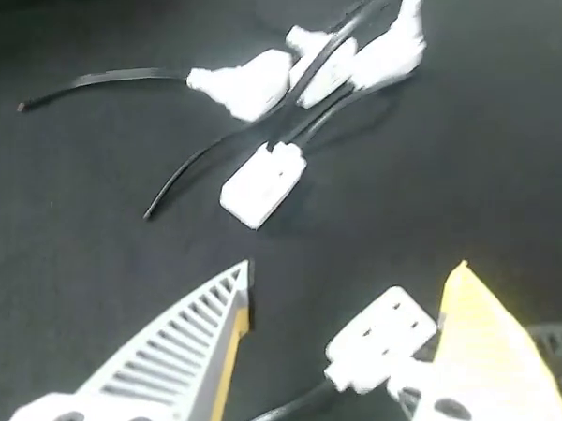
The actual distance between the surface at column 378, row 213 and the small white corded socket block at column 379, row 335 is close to 3.2 inches.
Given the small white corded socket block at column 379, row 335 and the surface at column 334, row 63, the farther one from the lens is the surface at column 334, row 63.
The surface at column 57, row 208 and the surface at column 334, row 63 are 8.0 inches apart.
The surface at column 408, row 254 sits 9.9 inches from the camera.
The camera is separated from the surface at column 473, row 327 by 3.6 inches.
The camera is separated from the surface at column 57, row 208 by 10.0 inches.
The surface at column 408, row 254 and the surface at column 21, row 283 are 8.5 inches apart.
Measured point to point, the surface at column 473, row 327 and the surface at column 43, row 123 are 11.5 inches apart.
